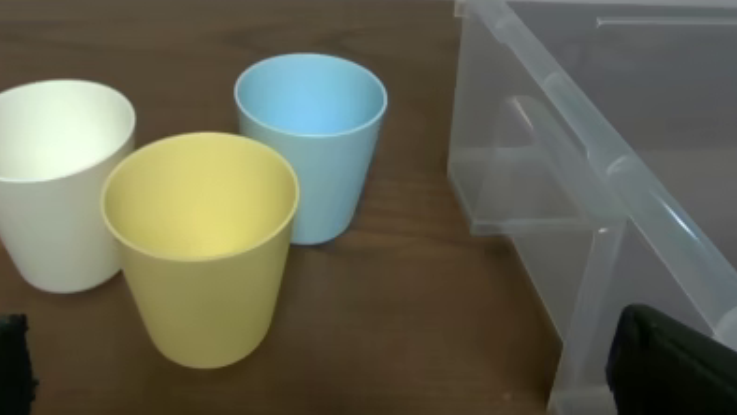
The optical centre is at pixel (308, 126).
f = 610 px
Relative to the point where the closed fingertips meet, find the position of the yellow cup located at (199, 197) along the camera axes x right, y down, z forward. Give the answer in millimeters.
-50, -1, 185
